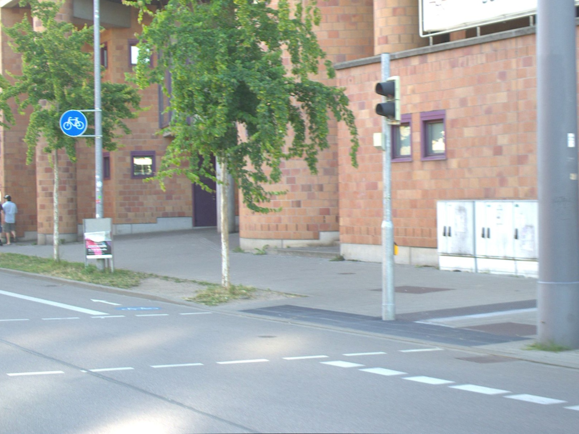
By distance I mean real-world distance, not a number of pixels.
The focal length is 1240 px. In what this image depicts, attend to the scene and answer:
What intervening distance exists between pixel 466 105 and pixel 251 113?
5.82 meters

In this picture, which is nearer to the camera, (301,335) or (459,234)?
(301,335)

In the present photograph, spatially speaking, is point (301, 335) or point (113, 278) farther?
point (113, 278)

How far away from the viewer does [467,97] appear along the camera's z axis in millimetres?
24756

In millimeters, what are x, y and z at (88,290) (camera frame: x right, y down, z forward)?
(-4086, 1498, 25212)

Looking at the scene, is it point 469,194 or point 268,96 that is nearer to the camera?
point 268,96

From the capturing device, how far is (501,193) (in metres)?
23.9

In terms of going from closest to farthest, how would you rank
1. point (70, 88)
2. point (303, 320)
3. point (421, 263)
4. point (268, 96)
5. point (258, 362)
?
1. point (258, 362)
2. point (303, 320)
3. point (268, 96)
4. point (421, 263)
5. point (70, 88)

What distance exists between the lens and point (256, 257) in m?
33.2

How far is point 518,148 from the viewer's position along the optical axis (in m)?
23.4

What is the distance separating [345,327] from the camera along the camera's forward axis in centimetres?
1706

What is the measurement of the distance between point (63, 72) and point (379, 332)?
49.0 ft

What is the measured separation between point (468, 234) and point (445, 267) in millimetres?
1564

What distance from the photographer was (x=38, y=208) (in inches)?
1773

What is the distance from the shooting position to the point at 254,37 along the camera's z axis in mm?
20108

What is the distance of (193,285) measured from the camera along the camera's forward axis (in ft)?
84.3

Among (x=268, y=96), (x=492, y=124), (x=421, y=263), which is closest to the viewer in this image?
(x=268, y=96)

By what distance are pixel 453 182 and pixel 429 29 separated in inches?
150

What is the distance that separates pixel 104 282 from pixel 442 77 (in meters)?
8.49

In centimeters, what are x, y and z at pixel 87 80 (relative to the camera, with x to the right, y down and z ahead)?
(-473, -316, 2892)

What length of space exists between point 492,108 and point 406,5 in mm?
4256

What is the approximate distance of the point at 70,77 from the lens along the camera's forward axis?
94.4ft

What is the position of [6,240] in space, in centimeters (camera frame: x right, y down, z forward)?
(-973, 81, 4260)
